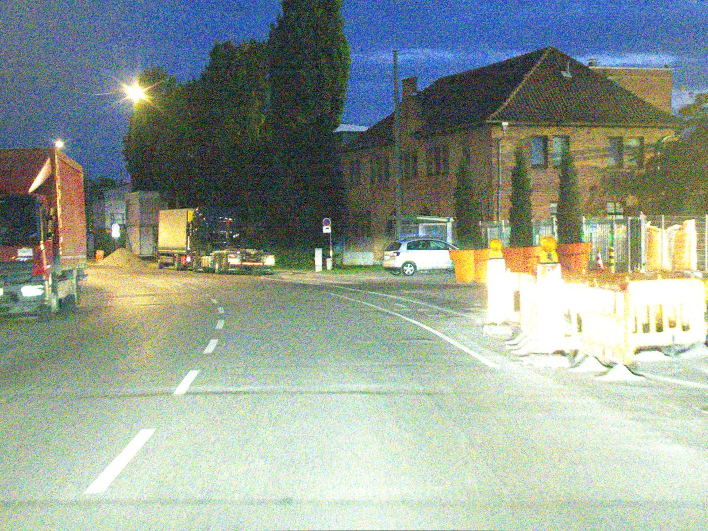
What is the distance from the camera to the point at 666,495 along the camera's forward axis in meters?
9.28

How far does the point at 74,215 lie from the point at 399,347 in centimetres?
1228

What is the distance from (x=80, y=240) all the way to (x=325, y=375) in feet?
56.3

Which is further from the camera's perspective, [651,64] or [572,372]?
[651,64]

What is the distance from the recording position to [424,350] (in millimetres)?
21452

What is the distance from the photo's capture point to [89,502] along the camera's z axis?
8910 millimetres

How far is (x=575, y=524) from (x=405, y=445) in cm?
323

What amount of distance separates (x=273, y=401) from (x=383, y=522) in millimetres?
6434

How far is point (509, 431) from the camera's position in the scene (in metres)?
12.3

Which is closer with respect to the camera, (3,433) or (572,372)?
(3,433)

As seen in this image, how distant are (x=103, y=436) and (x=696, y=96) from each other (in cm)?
5791

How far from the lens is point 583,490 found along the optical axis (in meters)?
9.37

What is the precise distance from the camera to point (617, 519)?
845cm

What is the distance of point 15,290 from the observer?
30.0 m

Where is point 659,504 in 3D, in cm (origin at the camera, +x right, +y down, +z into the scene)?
(180, 140, 890)

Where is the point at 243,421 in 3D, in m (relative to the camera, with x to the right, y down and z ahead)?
(-0.93, 1.31, 12.80)

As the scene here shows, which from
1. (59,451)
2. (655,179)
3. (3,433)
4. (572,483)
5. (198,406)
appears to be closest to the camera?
(572,483)

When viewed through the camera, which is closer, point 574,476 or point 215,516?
point 215,516

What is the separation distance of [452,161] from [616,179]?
8964 mm

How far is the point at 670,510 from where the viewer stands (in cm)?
868

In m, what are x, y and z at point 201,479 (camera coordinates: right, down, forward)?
(-1.00, 1.38, 9.90)

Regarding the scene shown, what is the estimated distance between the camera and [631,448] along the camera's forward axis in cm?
1127

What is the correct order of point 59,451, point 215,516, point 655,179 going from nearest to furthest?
1. point 215,516
2. point 59,451
3. point 655,179
